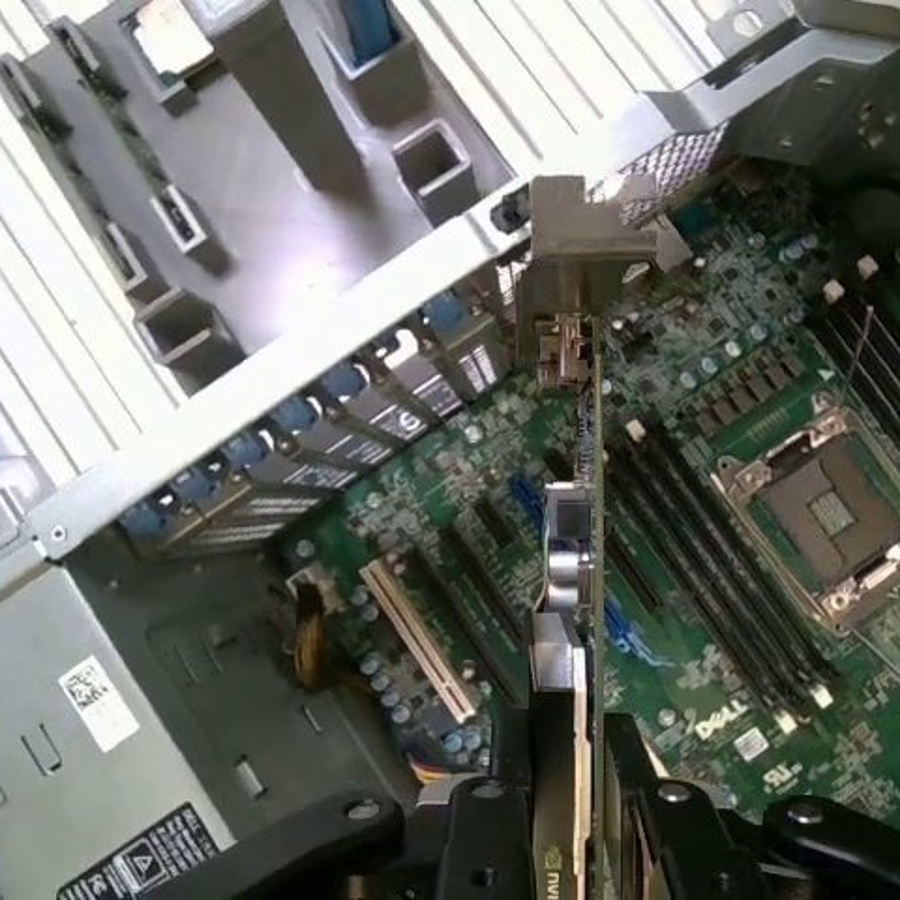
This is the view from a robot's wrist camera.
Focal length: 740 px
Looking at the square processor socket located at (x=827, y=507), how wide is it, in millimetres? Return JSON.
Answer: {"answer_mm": 47}
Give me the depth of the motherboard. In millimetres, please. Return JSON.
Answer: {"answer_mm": 341}
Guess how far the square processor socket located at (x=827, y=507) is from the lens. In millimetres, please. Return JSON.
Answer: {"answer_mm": 353}
